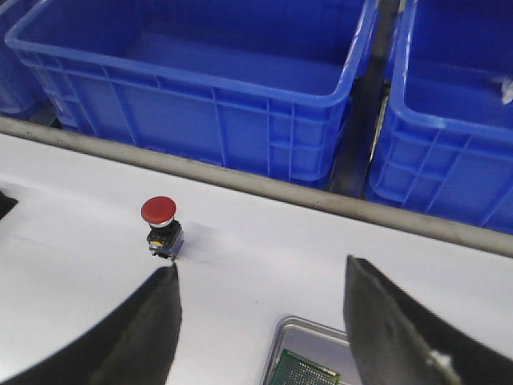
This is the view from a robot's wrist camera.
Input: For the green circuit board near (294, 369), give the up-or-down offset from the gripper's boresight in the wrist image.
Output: down by 23.2 centimeters
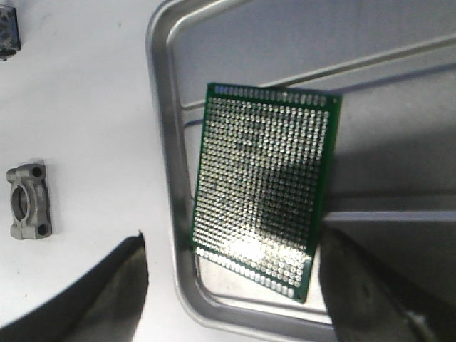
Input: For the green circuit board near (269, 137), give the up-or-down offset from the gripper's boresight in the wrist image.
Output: up by 3.2 centimeters
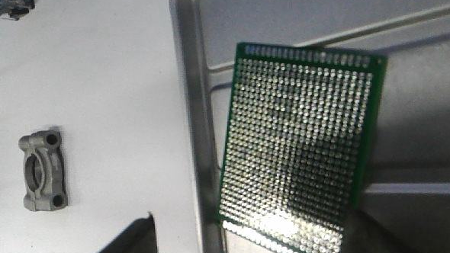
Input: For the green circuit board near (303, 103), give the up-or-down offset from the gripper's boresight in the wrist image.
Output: up by 3.6 centimeters
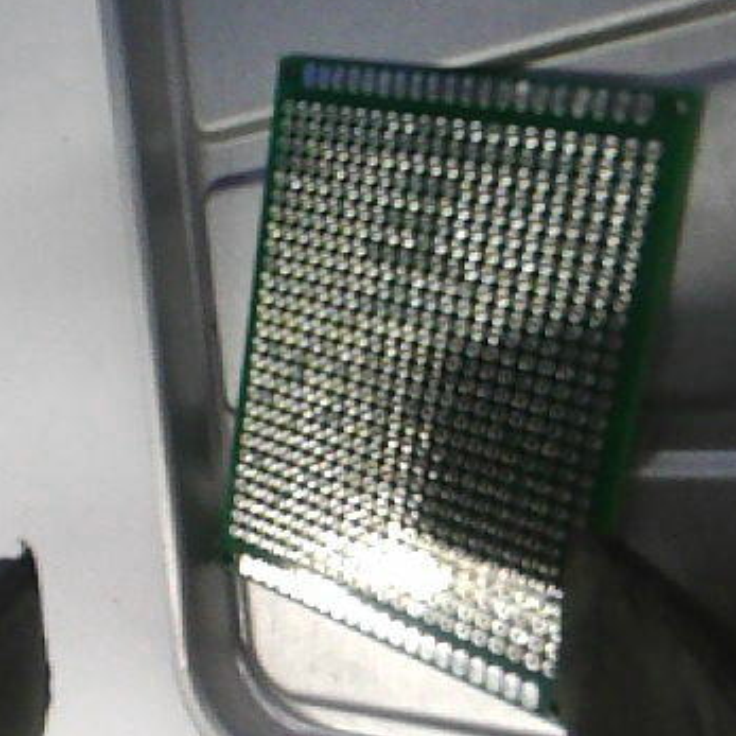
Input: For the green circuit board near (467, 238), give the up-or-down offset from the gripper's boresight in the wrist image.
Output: up by 3.6 centimeters
